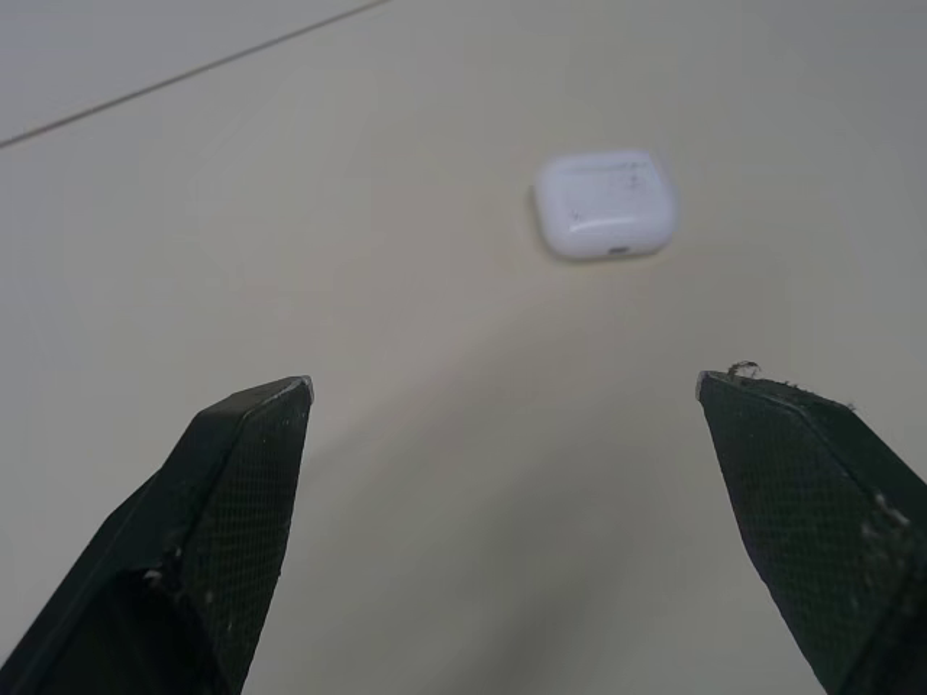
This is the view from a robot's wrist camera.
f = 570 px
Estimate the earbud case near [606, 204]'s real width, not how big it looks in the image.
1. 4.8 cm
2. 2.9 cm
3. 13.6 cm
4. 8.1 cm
1
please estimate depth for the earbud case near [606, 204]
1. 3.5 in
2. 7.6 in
2
